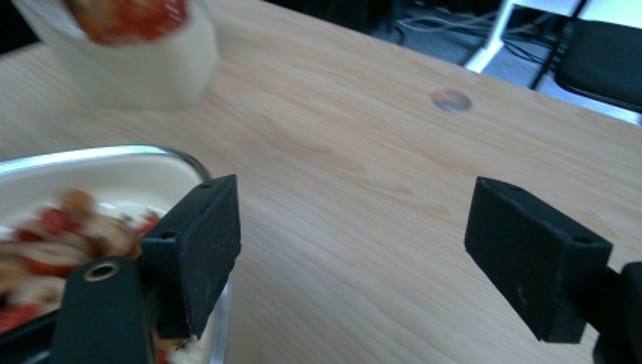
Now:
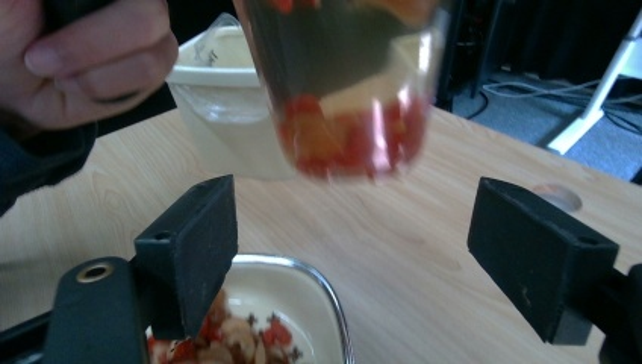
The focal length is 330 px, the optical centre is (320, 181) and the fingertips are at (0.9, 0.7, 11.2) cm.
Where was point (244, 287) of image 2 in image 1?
[113, 189]
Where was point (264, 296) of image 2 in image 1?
[137, 195]
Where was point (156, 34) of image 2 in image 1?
out of view
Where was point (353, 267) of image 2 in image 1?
[260, 181]
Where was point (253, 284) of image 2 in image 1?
[123, 185]
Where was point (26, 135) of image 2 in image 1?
out of view
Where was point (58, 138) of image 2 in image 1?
out of view
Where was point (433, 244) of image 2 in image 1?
[340, 152]
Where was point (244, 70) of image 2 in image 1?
out of view
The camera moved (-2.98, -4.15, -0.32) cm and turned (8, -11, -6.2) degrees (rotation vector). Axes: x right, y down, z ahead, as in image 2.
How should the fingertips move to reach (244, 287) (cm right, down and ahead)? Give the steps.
Same point in image 1: (113, 189)
Lens distortion: small
Without the rotation = (113, 189) rotated by (-8, 11, 6.2) degrees = (189, 215)
Shift in y = 215 - 287 = -72 px
Pixels from centre = 215 - 181 = 34 px
Depth = (focal length * move down - pixels from centre * move ahead) / shift = (330 * (-4.15) - 34 * (-0.32)) / (-72) = (-1369.5 - (-10.88)) / (-72) = -1358.62 / (-72) = 18.9 cm
Right of the camera = (x - centre x) * depth / focal length = (244 - 320) * 18.9 / 330 = -4.4 cm
Down from the camera = (y - centre y) * depth / focal length = (287 - 181) * 18.9 / 330 = 6.1 cm
From the fingertips = (right, down, depth) - fingertips = (-4.4, 6.1, 18.9) - (0.9, 0.7, 11.2) = (-5.3, 5.4, 7.7) cm
Between the fingers? no
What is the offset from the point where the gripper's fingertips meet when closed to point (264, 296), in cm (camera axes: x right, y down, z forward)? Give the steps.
Same point in image 1: (137, 195)
Lens distortion: small
Without the rotation = (137, 195) rotated by (-8, 11, 6.2) degrees = (208, 223)
Shift in y = 223 - 296 = -73 px
Pixels from centre = 223 - 181 = 42 px
Depth = (focal length * move down - pixels from centre * move ahead) / shift = (330 * (-4.15) - 42 * (-0.32)) / (-73) = (-1369.5 - (-13.44)) / (-73) = -1356.06 / (-73) = 18.6 cm
Right of the camera = (x - centre x) * depth / focal length = (264 - 320) * 18.6 / 330 = -3.2 cm
Down from the camera = (y - centre y) * depth / focal length = (296 - 181) * 18.6 / 330 = 6.5 cm
From the fingertips = (right, down, depth) - fingertips = (-3.2, 6.5, 18.6) - (0.9, 0.7, 11.2) = (-4.1, 5.8, 7.4) cm
Between the fingers? no
